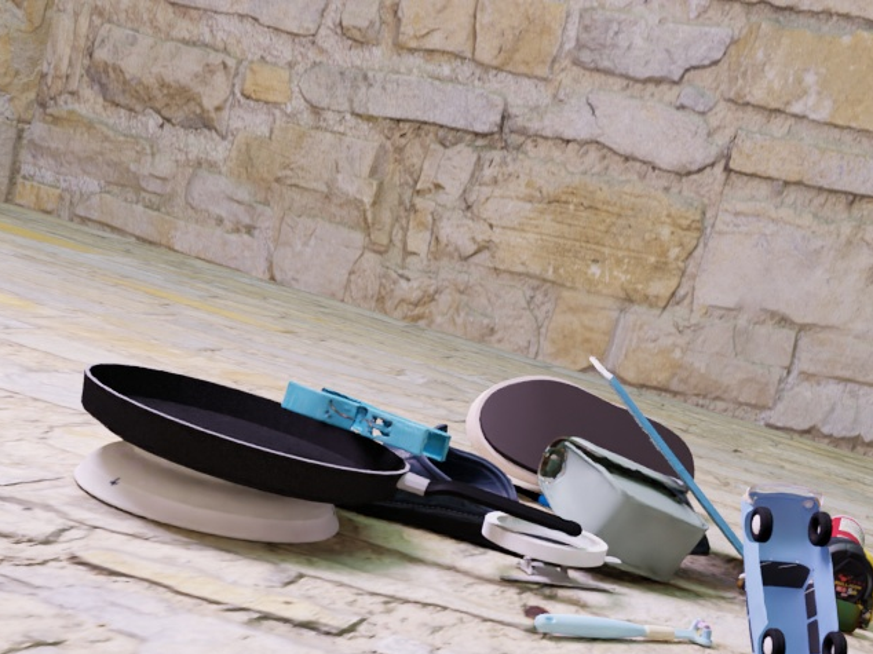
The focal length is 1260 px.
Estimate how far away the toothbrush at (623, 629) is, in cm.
85.0
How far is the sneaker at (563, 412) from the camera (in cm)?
132.9
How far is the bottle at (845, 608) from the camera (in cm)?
106.8
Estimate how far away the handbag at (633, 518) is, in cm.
104.2
